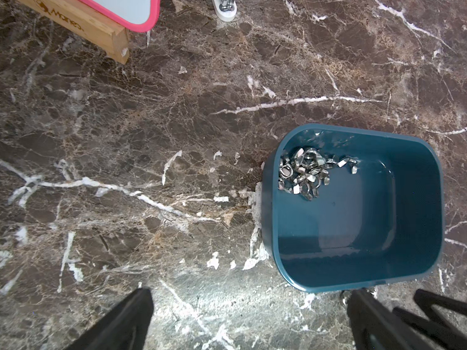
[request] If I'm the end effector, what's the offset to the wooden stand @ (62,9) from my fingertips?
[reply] Left: 14.9 cm, up: 12.8 cm, forward: 14.4 cm.
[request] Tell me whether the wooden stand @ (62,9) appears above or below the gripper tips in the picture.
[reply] Above.
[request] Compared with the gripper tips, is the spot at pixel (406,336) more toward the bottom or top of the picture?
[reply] Bottom.
